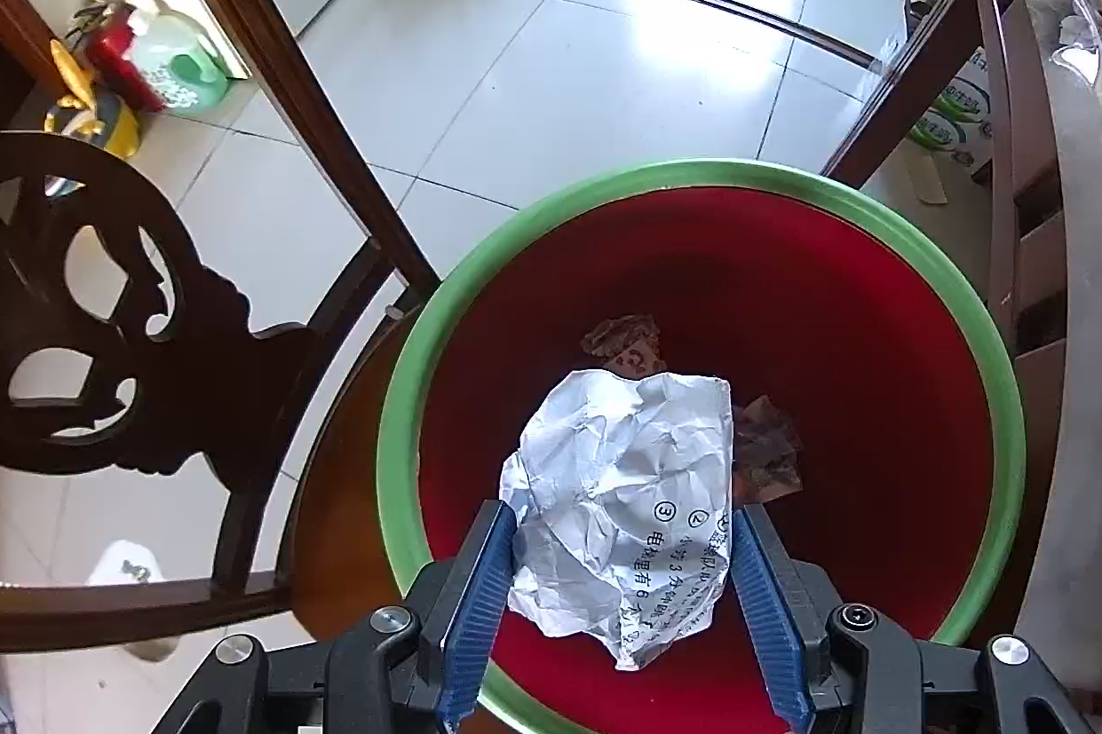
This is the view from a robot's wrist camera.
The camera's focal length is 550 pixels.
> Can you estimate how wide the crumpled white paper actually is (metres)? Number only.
0.043
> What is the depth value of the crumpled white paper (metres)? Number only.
0.102
